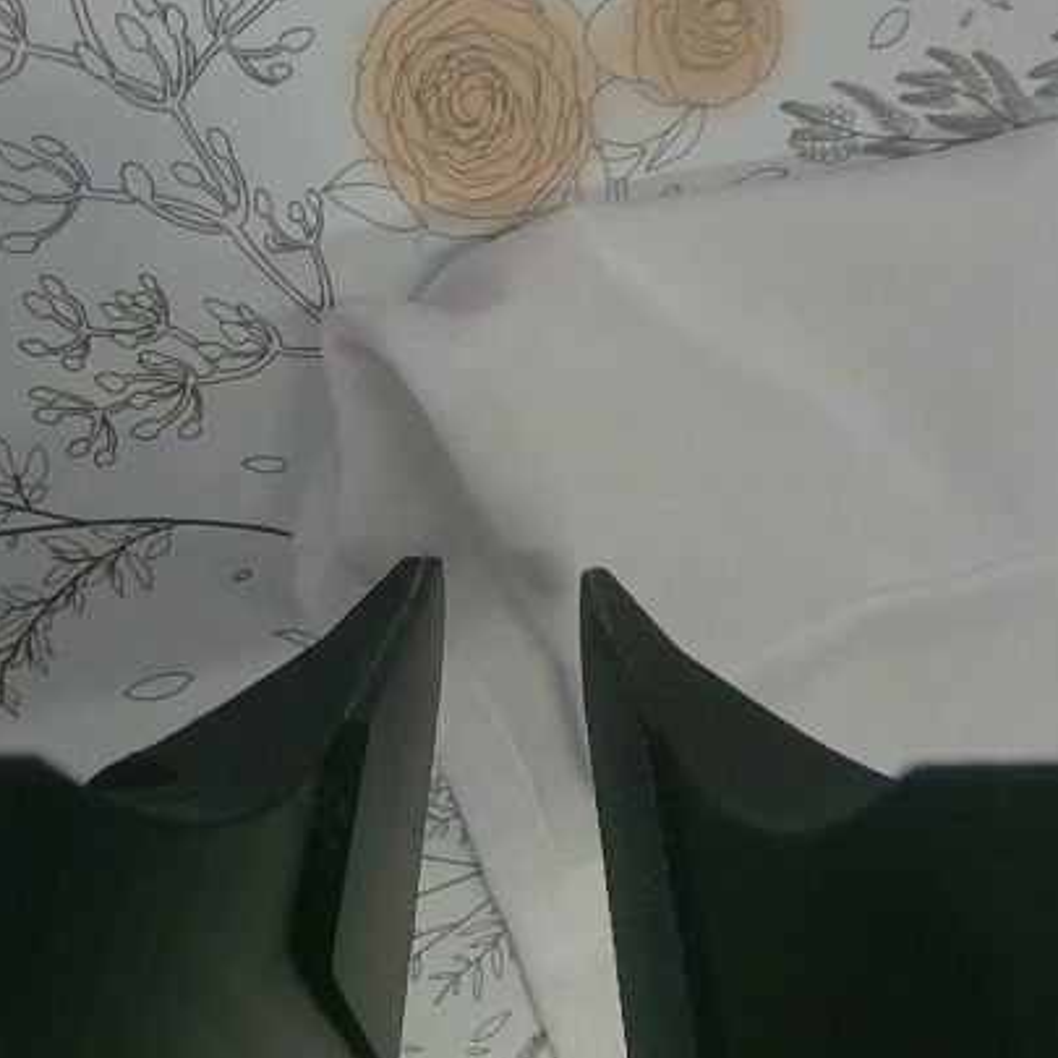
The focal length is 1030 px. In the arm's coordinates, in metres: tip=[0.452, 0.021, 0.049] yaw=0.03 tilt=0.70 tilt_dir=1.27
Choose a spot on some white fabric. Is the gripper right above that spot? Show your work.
White fabric: pixel (970, 445)
Spot straight below the gripper: (464, 533)
Offset right in the picture ~ 0.098 m
Offset up in the picture ~ 0.010 m
Picture right, in the arm's axes = (cos(yaw), sin(yaw)) = (cos(0.03), sin(0.03)) = (1.000, 0.030)
Picture up, in the arm's axes = (-sin(yaw), cos(yaw)) = (-0.030, 1.000)
Move = offset right * picture right + offset up * picture up = 0.098 * (1.000, 0.030) + 0.010 * (-0.030, 1.000) = (0.098, 0.013) m
Target = tip + move = (0.452, 0.021) + (0.098, 0.013) = (0.550, 0.034) m
Distance to move = sqrt(0.098**2 + 0.013**2) = 0.099 m
Lined up (within 0.02 m)? 0.099 >= 0.02, so no
